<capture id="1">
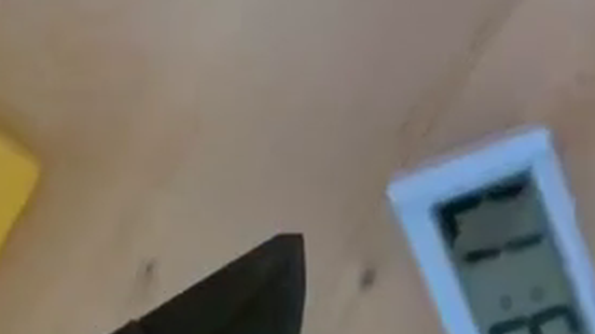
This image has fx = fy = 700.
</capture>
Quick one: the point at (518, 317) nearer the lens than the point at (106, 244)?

Yep.

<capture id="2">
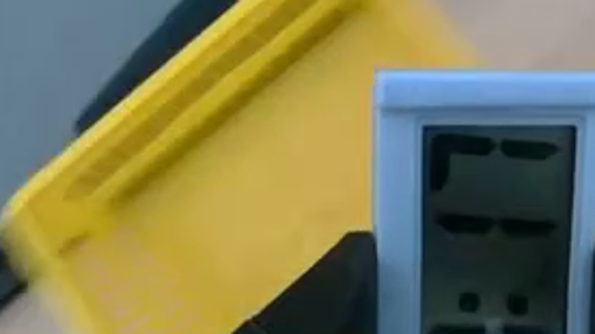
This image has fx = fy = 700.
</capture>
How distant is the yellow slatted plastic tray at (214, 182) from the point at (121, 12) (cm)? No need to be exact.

74

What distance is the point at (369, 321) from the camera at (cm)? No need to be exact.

9

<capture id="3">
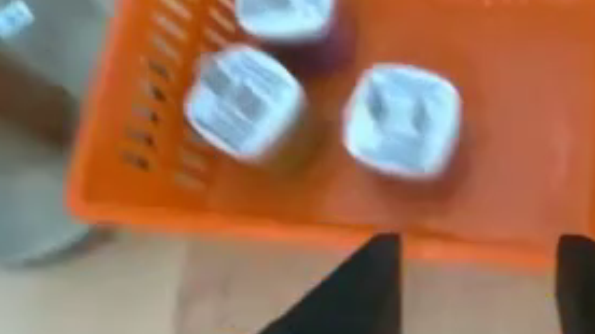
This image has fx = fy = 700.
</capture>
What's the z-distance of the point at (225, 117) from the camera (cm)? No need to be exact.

20

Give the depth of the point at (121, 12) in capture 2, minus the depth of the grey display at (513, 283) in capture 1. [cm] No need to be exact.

83

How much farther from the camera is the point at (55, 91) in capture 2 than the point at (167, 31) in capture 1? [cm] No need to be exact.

84

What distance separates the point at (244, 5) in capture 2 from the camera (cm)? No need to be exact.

23

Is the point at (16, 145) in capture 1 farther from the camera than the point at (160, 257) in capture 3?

Nope.

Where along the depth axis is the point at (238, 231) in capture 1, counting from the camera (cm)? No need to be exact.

16

